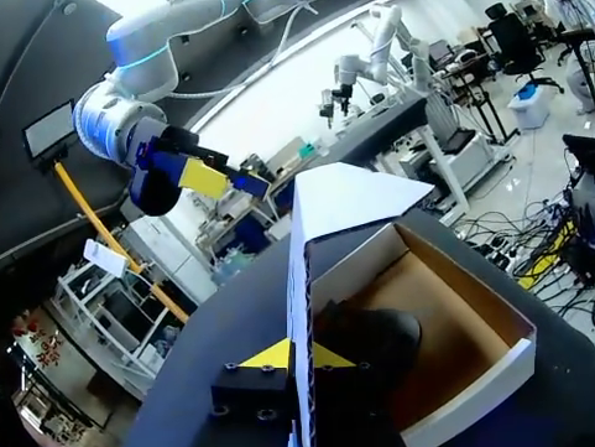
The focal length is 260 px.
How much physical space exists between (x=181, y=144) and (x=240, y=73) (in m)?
4.605

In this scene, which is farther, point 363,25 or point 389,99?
point 389,99

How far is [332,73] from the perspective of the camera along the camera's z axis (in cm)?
422.0

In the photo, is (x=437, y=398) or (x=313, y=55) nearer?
(x=437, y=398)

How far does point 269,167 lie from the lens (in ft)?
15.057

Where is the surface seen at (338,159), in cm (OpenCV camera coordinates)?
(20.2, -32.4, 127.1)

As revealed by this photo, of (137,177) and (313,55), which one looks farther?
(313,55)

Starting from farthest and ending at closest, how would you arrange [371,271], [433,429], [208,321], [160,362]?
[160,362], [208,321], [371,271], [433,429]

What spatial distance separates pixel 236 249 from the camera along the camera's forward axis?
4128 mm

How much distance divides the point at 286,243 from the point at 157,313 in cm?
332.8

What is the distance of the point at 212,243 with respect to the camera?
4607 mm

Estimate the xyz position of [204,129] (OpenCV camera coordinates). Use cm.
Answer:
(-175.3, -181.9, 454.7)

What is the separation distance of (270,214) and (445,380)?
4.467 m

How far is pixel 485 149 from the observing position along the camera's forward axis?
140.5cm

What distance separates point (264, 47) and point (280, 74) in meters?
0.624

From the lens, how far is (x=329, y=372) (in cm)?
8.1

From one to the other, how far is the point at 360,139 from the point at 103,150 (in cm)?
124.2

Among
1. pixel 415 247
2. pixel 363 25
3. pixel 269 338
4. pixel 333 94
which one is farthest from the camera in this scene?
pixel 363 25

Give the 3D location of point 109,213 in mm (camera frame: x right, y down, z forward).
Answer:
(-3536, -268, 4009)

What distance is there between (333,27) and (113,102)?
521.1 centimetres

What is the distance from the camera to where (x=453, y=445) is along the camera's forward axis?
7.8 cm

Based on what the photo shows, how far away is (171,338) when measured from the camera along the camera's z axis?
9.326 feet

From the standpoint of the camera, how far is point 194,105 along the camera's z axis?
4.097 meters
